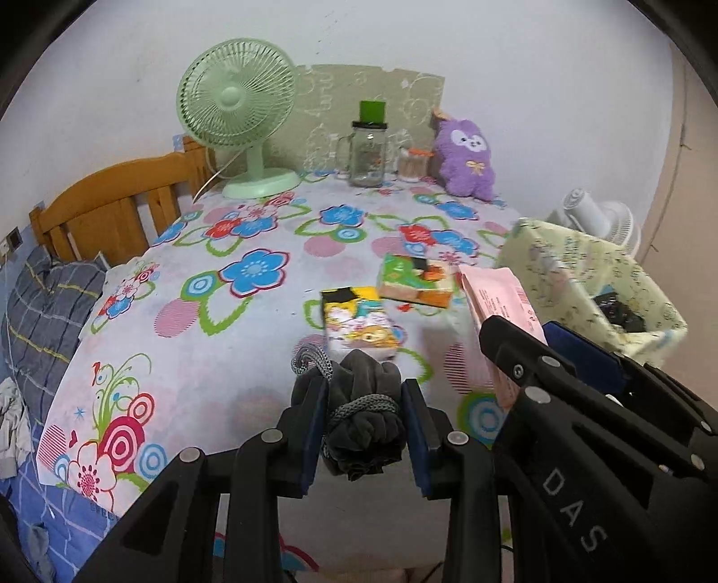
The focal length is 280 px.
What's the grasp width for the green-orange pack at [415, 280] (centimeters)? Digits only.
7.7
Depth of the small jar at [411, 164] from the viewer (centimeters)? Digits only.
56.2
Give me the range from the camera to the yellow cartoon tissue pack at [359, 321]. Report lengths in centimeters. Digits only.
21.8
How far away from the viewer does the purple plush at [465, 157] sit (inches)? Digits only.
20.1
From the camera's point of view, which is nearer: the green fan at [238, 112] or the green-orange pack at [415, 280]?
green-orange pack
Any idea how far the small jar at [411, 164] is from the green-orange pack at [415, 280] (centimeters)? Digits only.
43.1
